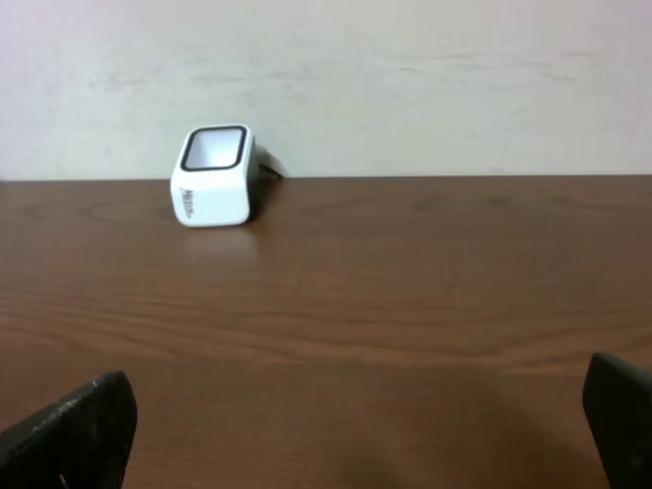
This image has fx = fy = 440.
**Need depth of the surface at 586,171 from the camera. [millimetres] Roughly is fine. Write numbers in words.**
five hundred fifty-eight millimetres

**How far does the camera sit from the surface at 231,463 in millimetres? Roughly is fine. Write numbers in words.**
two hundred sixty-five millimetres

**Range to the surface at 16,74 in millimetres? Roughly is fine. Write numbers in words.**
six hundred twenty-nine millimetres

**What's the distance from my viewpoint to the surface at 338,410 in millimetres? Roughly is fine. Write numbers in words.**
two hundred ninety millimetres

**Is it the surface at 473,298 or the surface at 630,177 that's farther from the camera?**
the surface at 630,177

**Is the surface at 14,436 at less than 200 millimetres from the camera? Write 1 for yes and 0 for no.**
1

